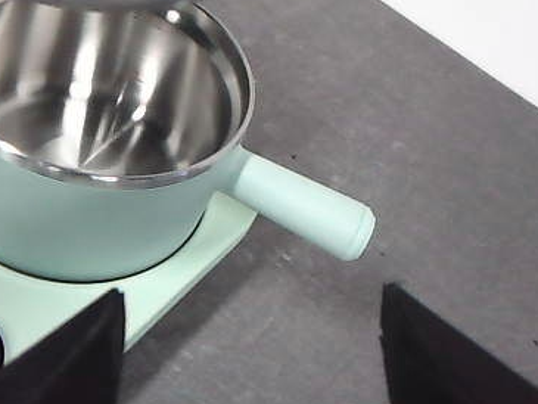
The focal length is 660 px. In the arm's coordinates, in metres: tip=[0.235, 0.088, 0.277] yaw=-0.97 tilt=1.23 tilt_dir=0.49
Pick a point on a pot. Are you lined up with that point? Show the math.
Pot: pixel (87, 129)
Going straight down, the gripper lands: below the image
Offset right in the image ≈ -0.049 m
Offset up in the image ≈ 0.209 m
Image right, in the arm's axes = (cos(yaw), sin(yaw)) = (cos(-0.97), sin(-0.97)) = (0.565, -0.825)
Image up, in the arm's axes = (-sin(yaw), cos(yaw)) = (0.825, 0.565)
Move = offset right * image right + offset up * image up = -0.049 * (0.565, -0.825) + 0.209 * (0.825, 0.565) = (0.145, 0.159) m
Goal = tip + move = (0.235, 0.088) + (0.145, 0.159) = (0.380, 0.247) m
Length of the move = sqrt(0.145^2 + 0.159^2) = 0.215 m
Lined up (within 0.02 m)? 0.215 >= 0.02, so no
